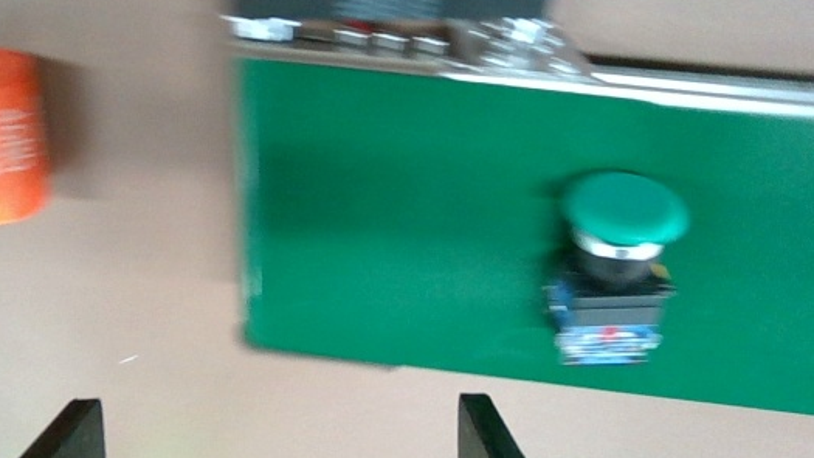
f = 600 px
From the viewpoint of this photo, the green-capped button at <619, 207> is 22.2 centimetres away.
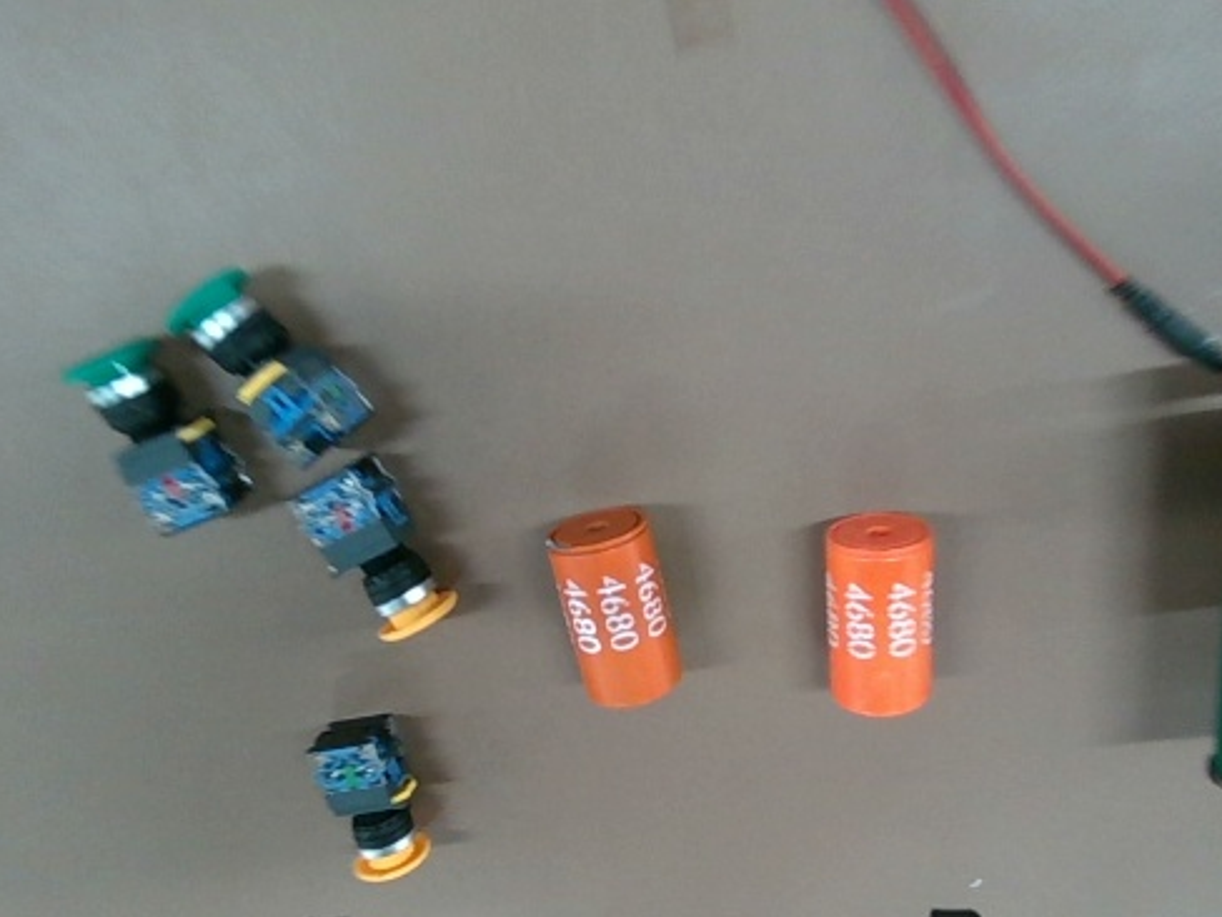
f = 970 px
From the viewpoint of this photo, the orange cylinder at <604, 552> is 40.6 centimetres away.
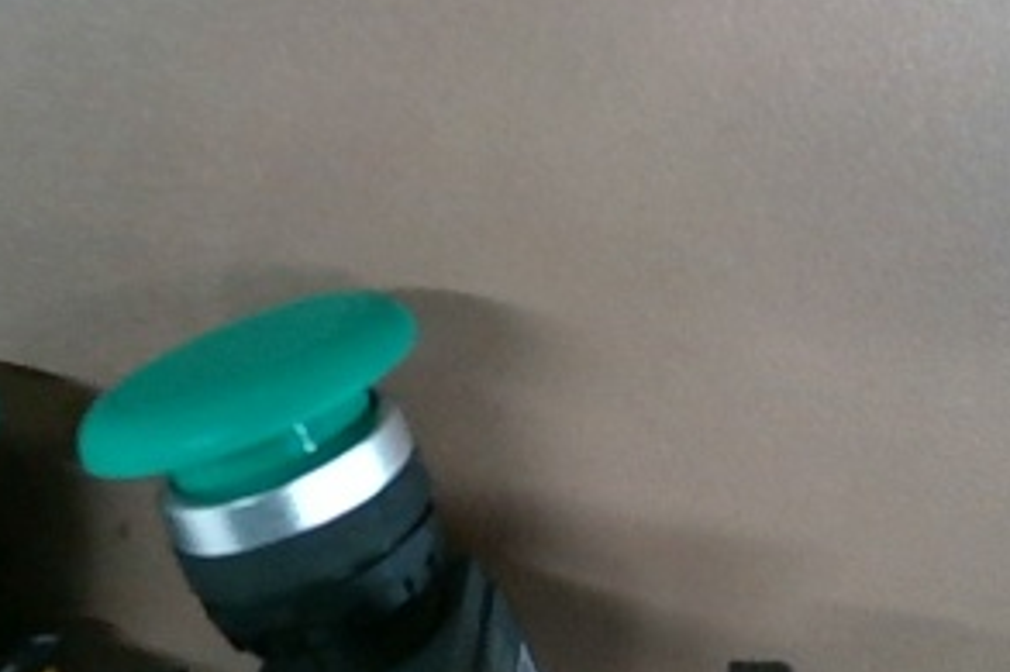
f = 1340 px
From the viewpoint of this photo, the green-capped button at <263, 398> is 14.0 centimetres away.
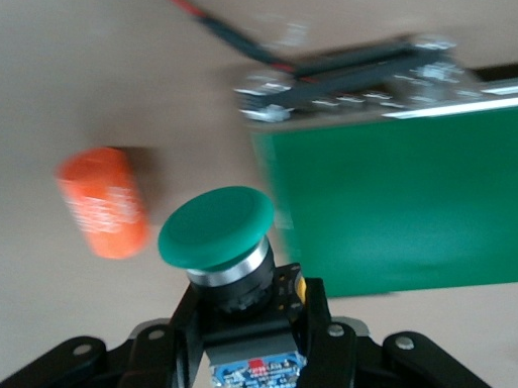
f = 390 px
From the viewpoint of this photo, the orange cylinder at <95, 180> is 28.3 centimetres away.
